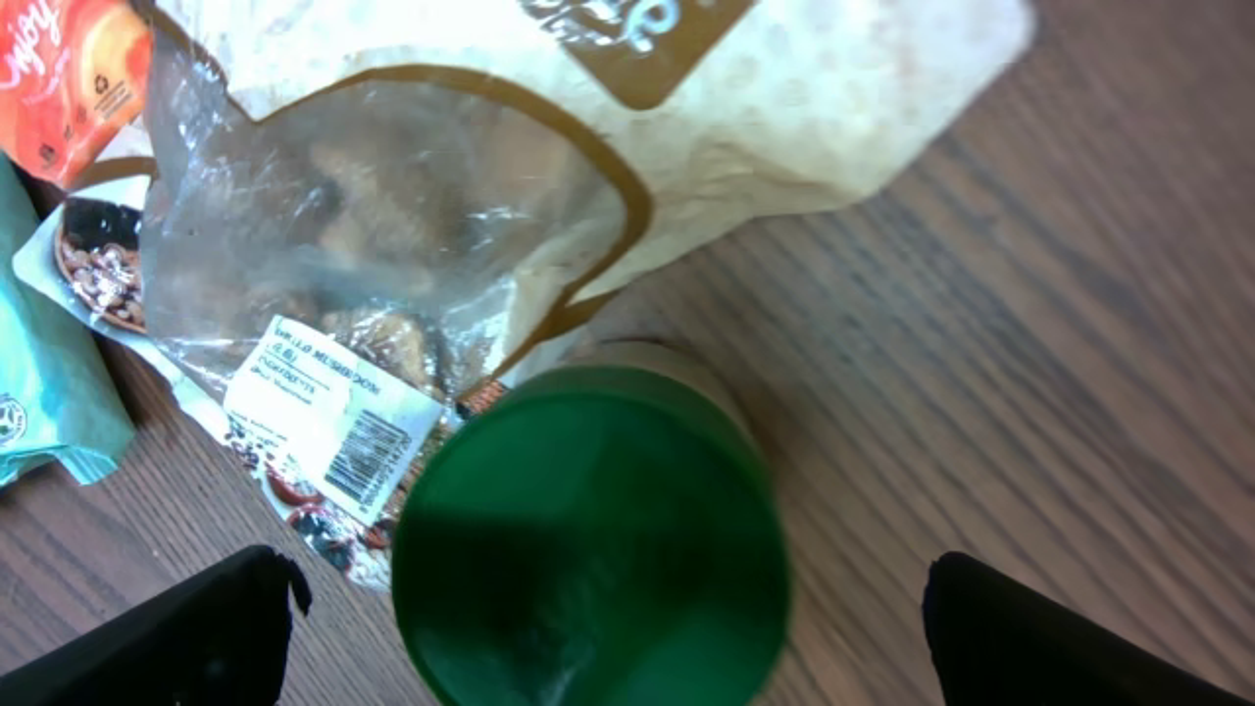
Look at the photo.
Operator: Is the label narrow enough to fit between the fingers when they open to 0.05 m? Answer yes or no.
Robot: yes
Operator: Given the location of the packet at 75,42, what camera-frame translation (left/right, up/down, forward/back) would bring the label at 342,418 to it? [meters]
Robot: left by 0.070 m / up by 0.098 m / forward by 0.000 m
